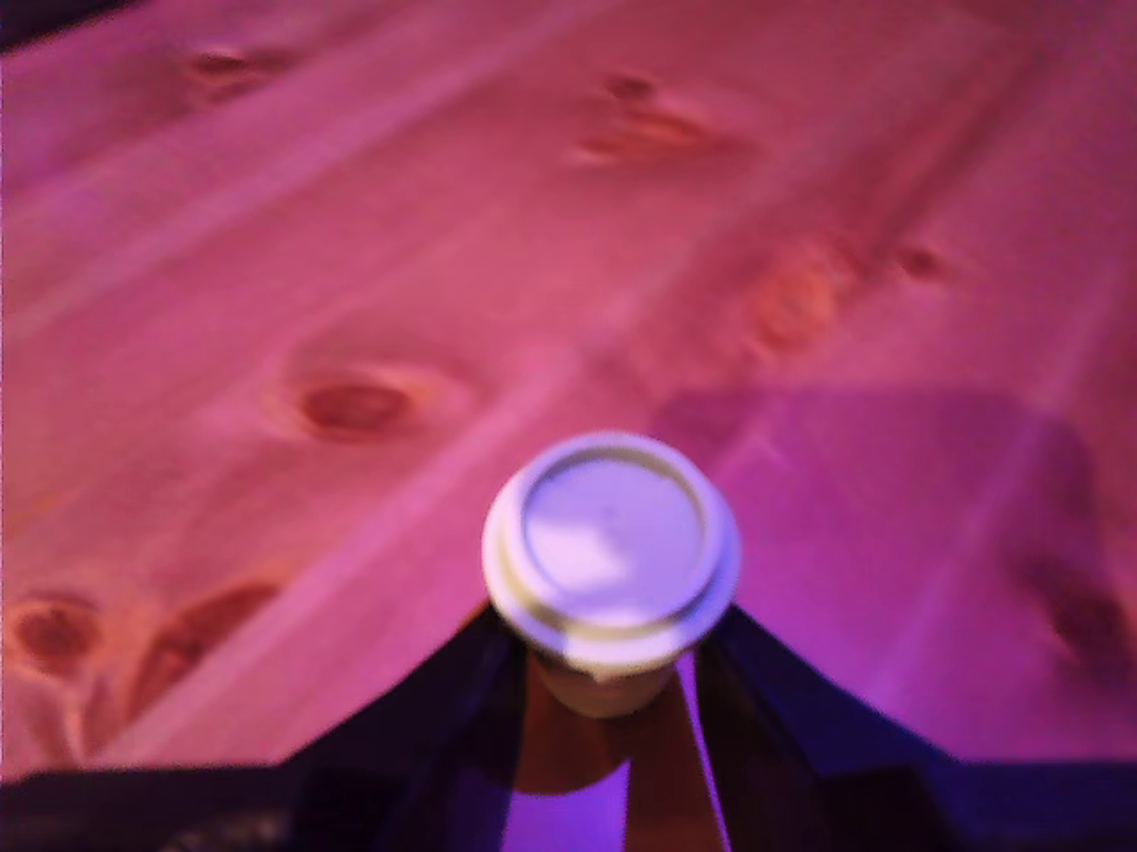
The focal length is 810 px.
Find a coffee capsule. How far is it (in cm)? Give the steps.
Position in the image: (610, 542)
Edge pixels: (524, 467), (697, 640)
Size in the image = √((697 − 524)² + (640 − 467)²) = 245 px
Real size ≈ 3.3 cm
Depth = focal length × real size ÷ size in the image = 810 × 3.3 ÷ 245 = 10.9 cm
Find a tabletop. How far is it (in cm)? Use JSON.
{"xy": [356, 268], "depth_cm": 19.9}
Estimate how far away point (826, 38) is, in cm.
28.4
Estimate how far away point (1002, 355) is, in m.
0.194
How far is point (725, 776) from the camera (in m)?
0.107
